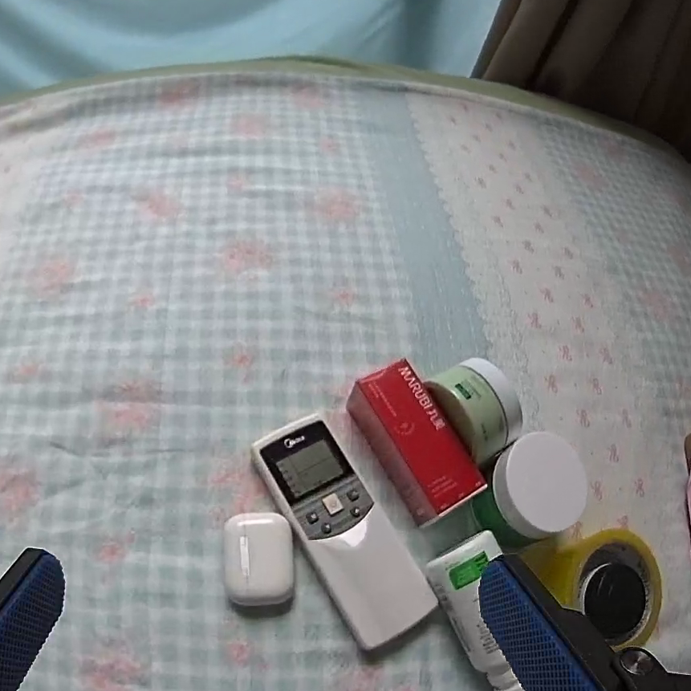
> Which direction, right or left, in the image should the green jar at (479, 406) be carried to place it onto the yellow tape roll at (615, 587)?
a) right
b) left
a
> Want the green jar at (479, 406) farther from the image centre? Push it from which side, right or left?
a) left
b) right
a
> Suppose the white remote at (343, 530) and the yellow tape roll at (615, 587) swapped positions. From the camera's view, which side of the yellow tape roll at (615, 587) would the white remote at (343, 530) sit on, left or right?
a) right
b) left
a
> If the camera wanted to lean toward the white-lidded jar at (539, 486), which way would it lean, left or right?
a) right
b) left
a
